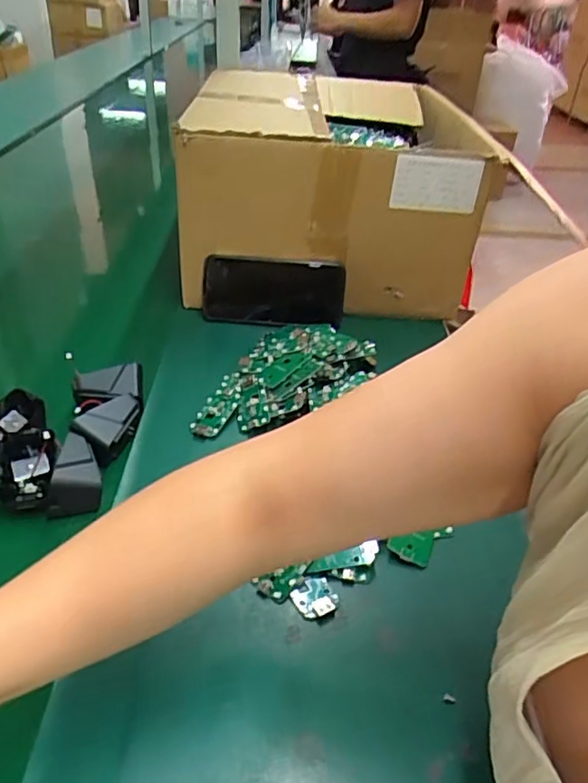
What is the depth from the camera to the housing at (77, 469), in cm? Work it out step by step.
Edge pixels: (73, 432), (62, 517)
Actual size across the view ≈ 7.1 cm
Size in the image = √((73 - 62)² + (517 - 432)²) = 86 px
Focal length ≈ 600 px
Distance = focal length × actual size / size in the image = 600 × 7.1 / 86 = 49.5 cm
